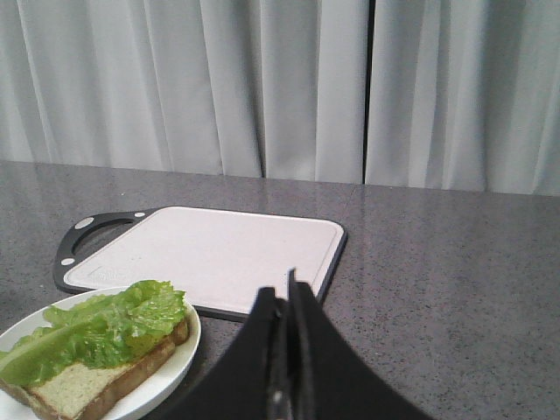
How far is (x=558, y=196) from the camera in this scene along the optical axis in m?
0.689

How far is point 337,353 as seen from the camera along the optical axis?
0.080 meters

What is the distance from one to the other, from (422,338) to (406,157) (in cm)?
42.1

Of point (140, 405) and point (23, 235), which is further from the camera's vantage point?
point (23, 235)

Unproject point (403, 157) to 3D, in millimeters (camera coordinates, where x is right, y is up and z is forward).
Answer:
(221, 75, 753)

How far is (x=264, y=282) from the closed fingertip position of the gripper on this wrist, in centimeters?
36.9

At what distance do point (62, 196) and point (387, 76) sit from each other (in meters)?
0.604

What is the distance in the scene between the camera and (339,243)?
55.7 cm

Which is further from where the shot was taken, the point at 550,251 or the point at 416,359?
the point at 550,251

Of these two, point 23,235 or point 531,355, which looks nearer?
point 531,355

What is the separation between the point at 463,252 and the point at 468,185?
0.761 feet

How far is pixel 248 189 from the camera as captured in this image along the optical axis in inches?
30.74

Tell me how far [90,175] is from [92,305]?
0.557 m

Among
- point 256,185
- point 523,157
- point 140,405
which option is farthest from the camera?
point 256,185

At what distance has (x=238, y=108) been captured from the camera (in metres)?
0.798

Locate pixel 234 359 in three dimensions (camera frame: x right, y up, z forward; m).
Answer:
(-0.008, -0.029, 0.079)

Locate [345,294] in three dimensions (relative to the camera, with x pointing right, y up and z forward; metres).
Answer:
(0.073, -0.101, 0.463)

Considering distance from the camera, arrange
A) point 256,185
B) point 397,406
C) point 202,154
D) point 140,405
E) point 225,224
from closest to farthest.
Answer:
point 397,406 < point 140,405 < point 225,224 < point 256,185 < point 202,154

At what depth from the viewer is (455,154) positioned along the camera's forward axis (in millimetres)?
713

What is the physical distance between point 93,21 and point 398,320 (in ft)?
2.527

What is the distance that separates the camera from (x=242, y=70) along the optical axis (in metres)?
0.777

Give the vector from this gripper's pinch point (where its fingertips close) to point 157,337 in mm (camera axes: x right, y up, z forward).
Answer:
(-103, -83, 245)

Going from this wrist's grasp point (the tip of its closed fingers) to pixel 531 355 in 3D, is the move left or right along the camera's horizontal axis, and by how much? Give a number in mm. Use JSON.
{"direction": "right", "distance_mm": 212}

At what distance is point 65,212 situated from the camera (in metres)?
0.715

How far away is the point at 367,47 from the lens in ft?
2.297

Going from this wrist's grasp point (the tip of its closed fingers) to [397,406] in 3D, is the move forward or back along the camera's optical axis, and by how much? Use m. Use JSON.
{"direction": "back", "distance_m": 0.053}

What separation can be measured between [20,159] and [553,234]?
1.073 metres
